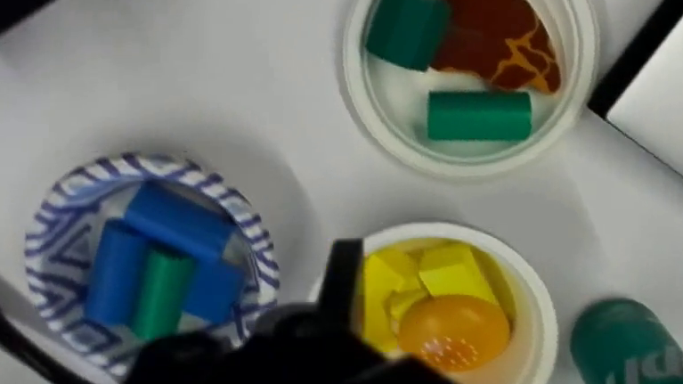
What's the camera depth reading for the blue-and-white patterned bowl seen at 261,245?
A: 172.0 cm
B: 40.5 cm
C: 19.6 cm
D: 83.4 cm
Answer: B: 40.5 cm
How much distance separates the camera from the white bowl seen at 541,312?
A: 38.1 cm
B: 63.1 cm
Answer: A: 38.1 cm
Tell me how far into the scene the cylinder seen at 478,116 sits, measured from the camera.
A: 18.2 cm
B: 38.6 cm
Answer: B: 38.6 cm
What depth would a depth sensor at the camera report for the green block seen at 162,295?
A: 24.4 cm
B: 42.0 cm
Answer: B: 42.0 cm
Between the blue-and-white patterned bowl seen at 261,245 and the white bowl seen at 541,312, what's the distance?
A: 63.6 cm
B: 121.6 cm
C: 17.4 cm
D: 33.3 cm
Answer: C: 17.4 cm
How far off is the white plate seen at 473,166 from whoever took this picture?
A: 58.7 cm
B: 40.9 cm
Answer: B: 40.9 cm
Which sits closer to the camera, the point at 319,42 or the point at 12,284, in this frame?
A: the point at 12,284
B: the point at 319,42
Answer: B: the point at 319,42
